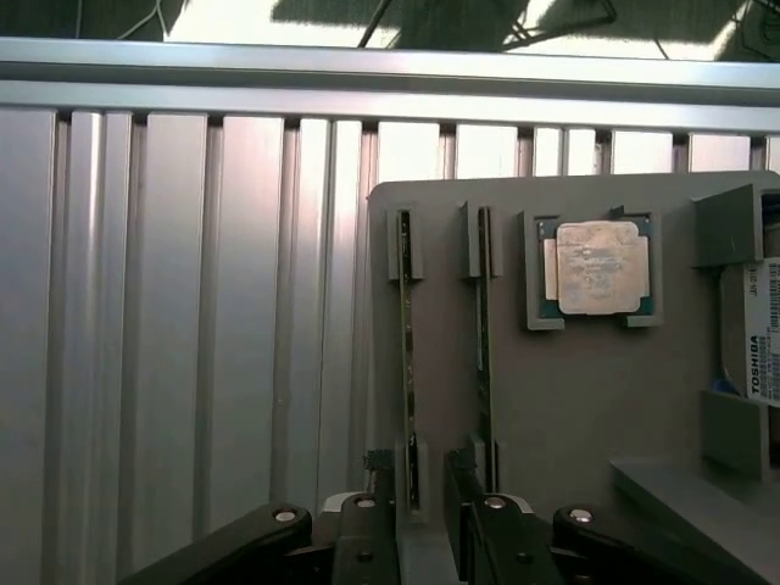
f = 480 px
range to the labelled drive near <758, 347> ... 20.4cm.
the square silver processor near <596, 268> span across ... 4.2cm.
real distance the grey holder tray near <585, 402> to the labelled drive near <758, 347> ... 7.6cm.
